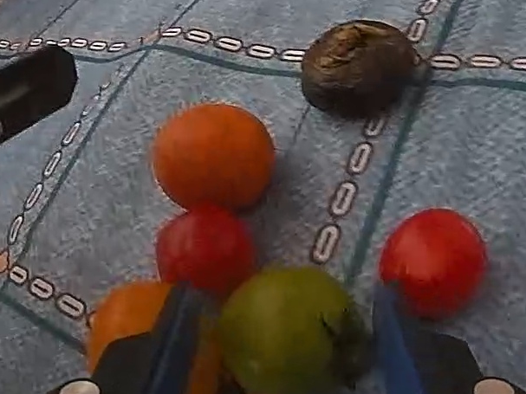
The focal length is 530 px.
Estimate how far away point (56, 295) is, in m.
0.18
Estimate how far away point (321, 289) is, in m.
0.12
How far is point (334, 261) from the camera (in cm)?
15.3
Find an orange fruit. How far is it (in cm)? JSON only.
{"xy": [212, 153], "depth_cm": 15.9}
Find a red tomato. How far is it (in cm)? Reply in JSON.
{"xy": [434, 255], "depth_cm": 12.1}
